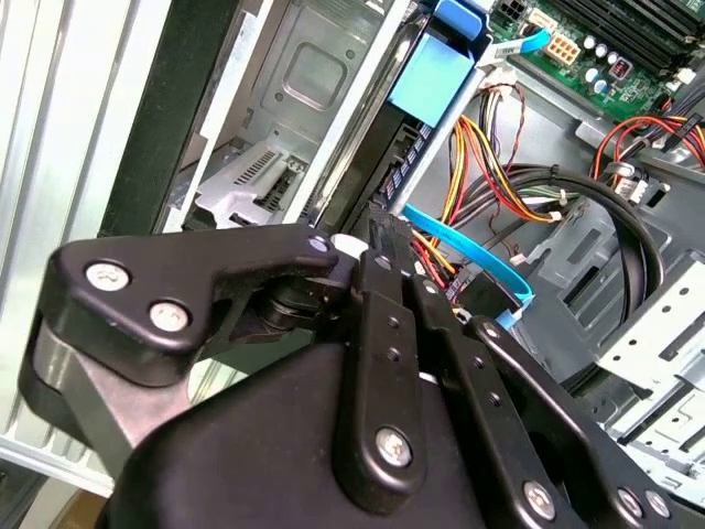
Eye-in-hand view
Tell me the distance from the camera to point (115, 179). No need to be exact. Somewhere near 16 centimeters.
Could you tell me how far apart point (457, 203) and the disk @ (402, 154) really are? No need to be exact. roughly 10 centimeters
Out of point (174, 384) and the disk @ (402, 154), which is closer in? It looks like point (174, 384) is nearer.
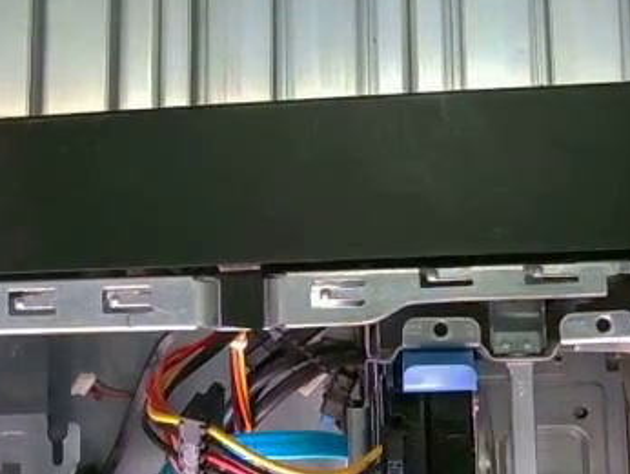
Tell me the distance from the camera to point (579, 133). No need to be exact. Somewhere near 15 centimeters.
Could you tell me how far apart point (352, 26) and point (439, 168) really are? No need to be exact. roughly 21 centimeters
Out of point (565, 51) and point (463, 226), which is closer in? It looks like point (463, 226) is nearer.
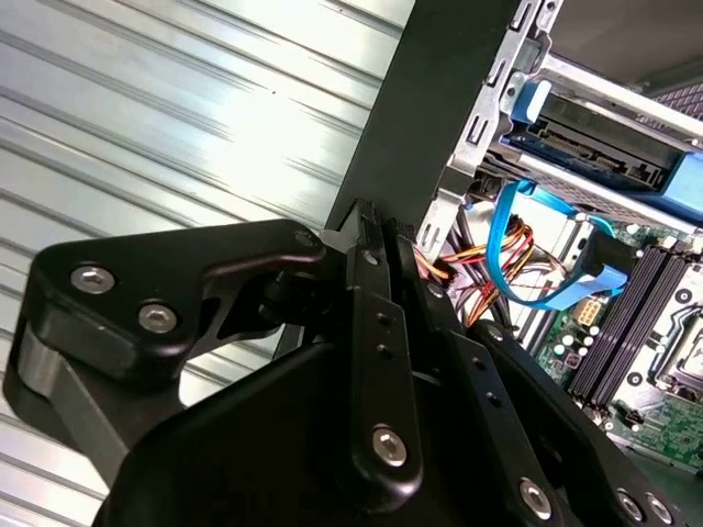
Tell me the distance from the camera to point (534, 74). No need to be exact. Somewhere near 18 centimeters.
Could you tell me how far apart point (49, 404) and point (439, 41) really are? No need to be exact. roughly 16 centimeters
Out of point (32, 248) and point (346, 266), which is closer in? It looks like point (346, 266) is nearer.
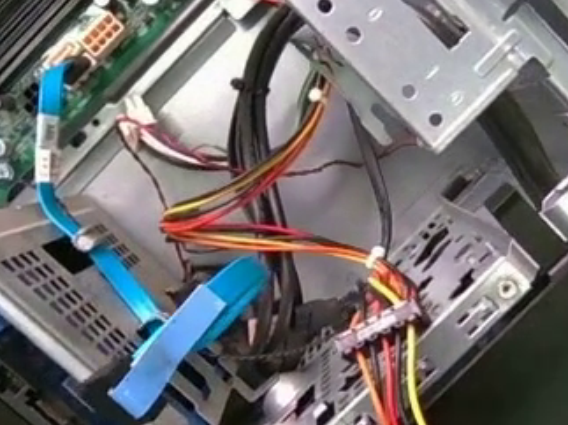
Tell me the distance from the camera to point (74, 122). No need to be exact. Somewhere near 33 centimeters.
Could you tell me how far apart point (523, 259) and point (71, 72) really are? No need to be exact. roughly 21 centimeters
Out of point (305, 139) and point (523, 259), which is closer in? It looks like point (523, 259) is nearer.
